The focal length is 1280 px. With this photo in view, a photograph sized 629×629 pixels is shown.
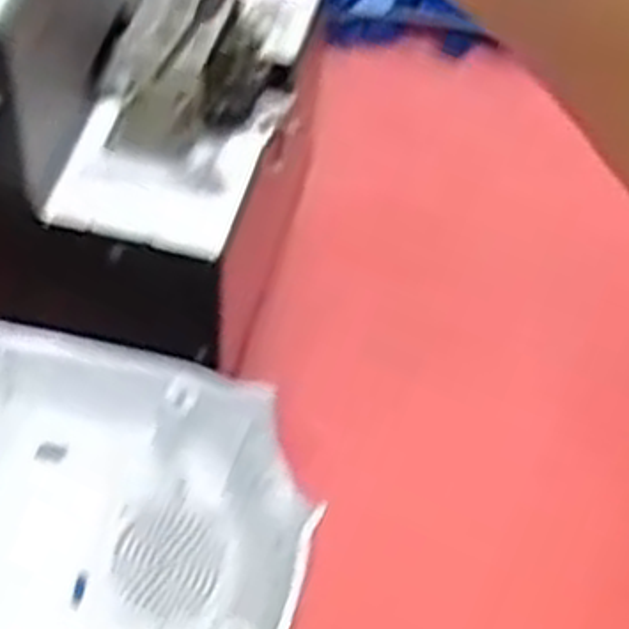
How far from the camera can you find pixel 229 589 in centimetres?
33.8

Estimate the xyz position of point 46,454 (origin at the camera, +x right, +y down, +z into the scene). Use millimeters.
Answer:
(-76, 40, 356)

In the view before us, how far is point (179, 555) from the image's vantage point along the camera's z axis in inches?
13.88

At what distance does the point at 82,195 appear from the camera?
359 millimetres

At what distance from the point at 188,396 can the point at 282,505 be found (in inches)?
1.56

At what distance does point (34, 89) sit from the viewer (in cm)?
33.1

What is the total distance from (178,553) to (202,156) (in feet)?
0.375

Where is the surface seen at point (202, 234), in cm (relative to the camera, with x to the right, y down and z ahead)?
(-3.1, -2.2, 35.1)

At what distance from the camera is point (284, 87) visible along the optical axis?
40.2 centimetres

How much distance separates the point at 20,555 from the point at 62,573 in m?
0.014

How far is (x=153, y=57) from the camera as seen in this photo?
0.365 meters

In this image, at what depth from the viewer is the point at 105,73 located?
0.399 metres

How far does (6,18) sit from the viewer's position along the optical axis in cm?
30.7

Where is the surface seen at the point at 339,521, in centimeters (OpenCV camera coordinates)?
(0.8, 6.5, 39.8)

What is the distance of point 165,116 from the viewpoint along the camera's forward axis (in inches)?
14.83
